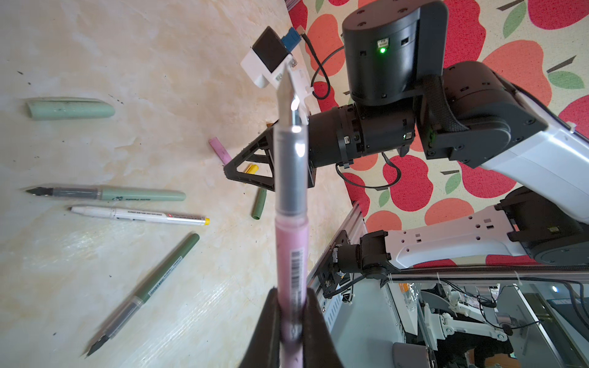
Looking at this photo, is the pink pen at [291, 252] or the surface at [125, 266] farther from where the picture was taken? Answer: The surface at [125, 266].
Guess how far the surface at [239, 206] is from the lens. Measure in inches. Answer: 13.0 in.
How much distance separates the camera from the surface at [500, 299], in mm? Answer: 747 mm.
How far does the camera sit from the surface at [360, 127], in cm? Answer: 20.8 cm.
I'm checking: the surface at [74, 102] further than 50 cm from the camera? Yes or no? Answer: No.
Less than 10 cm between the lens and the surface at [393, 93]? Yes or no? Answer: No.
